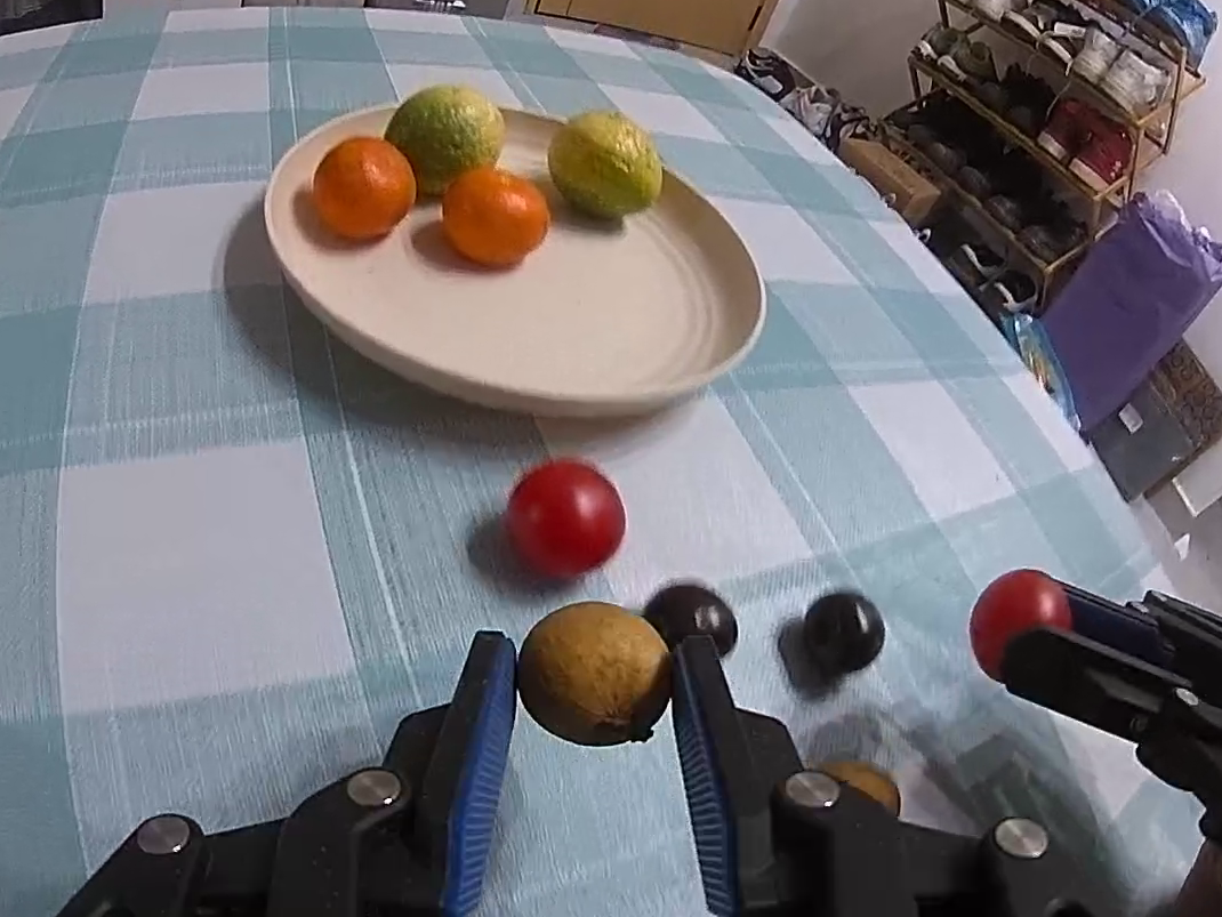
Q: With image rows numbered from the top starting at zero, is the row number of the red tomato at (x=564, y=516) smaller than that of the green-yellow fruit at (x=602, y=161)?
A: No
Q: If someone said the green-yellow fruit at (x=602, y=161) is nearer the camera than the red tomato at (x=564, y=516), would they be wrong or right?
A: Wrong
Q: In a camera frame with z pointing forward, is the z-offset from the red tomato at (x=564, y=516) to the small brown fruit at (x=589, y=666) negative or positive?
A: Negative
